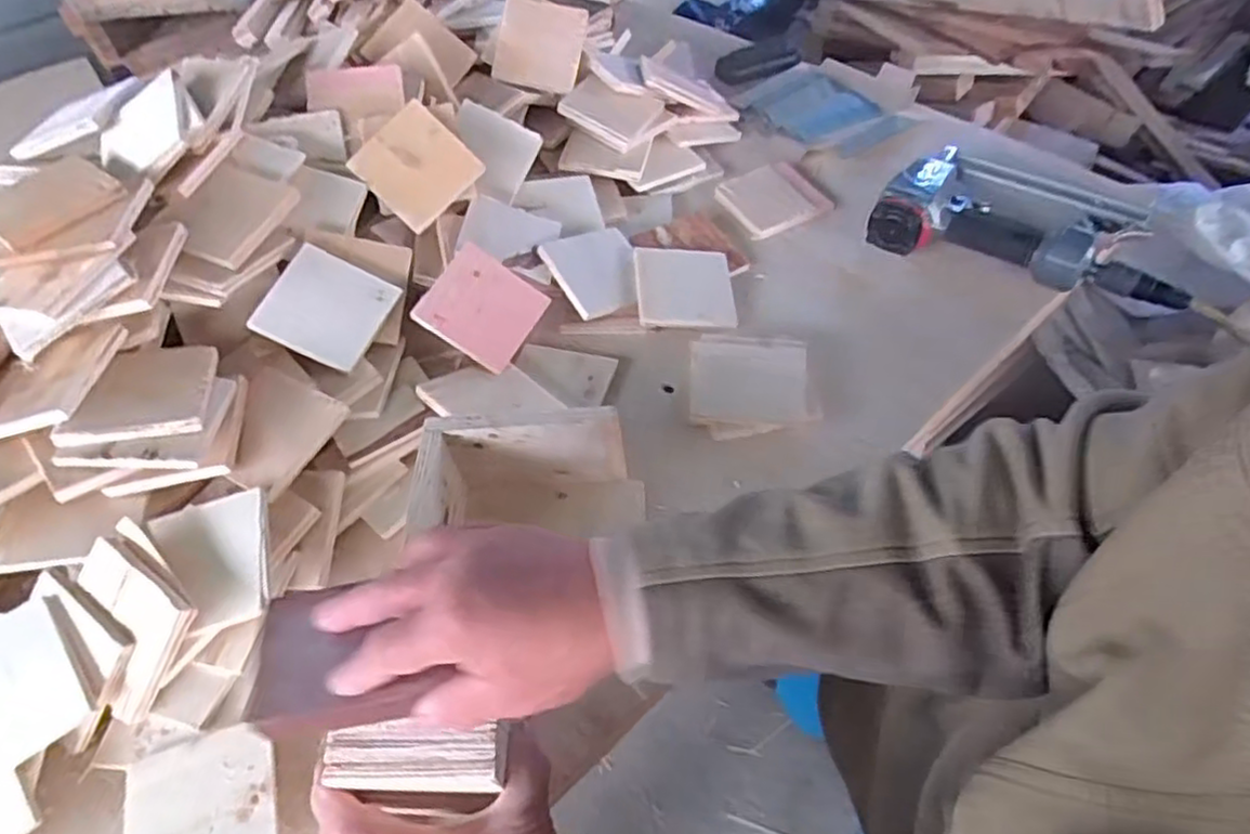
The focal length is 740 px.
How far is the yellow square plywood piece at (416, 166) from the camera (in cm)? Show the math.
Edge pixels: (380, 126), (453, 203)
Real size: about 10.2 cm
Size in the image = sqrt((453 - 380)^2 + (203 - 126)^2) = 106 px
Depth = focal length * real size / size in the image = 740 * 10.2 / 106 = 71.2 cm
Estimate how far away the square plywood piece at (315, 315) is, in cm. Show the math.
Edge pixels: (272, 284), (377, 335)
Real size: about 10.1 cm
Size in the image = sqrt((377 - 272)^2 + (335 - 284)^2) = 117 px
Depth = focal length * real size / size in the image = 740 * 10.1 / 117 = 63.9 cm
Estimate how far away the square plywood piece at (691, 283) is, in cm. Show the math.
Edge pixels: (635, 288), (733, 288)
Real size: about 9.5 cm
Size in the image = 733 - 635 = 98 px
Depth = focal length * real size / size in the image = 740 * 9.5 / 98 = 71.7 cm
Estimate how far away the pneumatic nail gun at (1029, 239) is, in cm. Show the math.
Edge pixels: (865, 225), (1194, 297)
Real size: about 33.2 cm
Size in the image = sqrt((1194 - 865)^2 + (297 - 225)^2) = 337 px
Depth = focal length * real size / size in the image = 740 * 33.2 / 337 = 72.9 cm
